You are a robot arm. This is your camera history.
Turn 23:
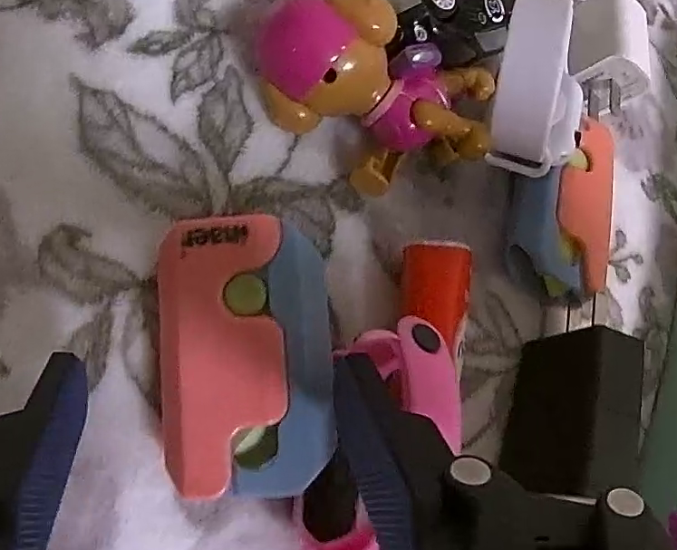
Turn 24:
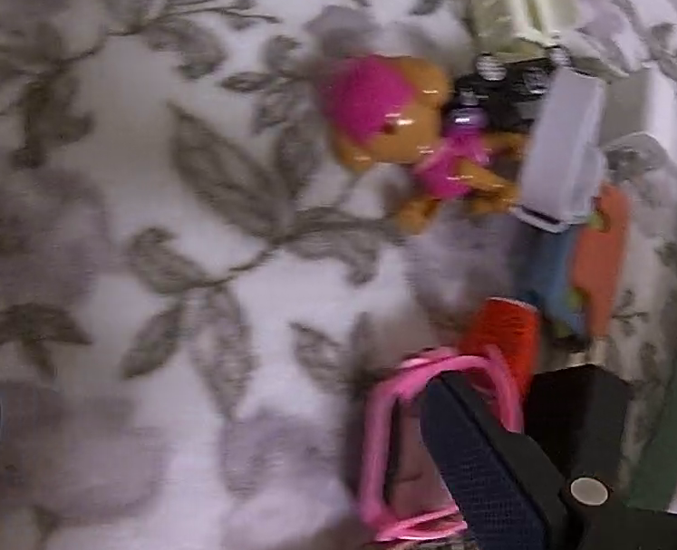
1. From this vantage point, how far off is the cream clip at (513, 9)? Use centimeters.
about 21.6 cm
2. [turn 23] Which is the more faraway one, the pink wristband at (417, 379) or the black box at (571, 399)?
the black box
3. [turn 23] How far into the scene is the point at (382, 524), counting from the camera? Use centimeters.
about 8.9 cm
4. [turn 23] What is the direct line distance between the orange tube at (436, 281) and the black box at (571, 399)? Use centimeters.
about 5.6 cm
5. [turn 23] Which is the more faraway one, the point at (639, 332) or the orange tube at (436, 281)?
the point at (639, 332)
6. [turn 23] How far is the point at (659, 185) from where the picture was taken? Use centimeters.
about 23.5 cm
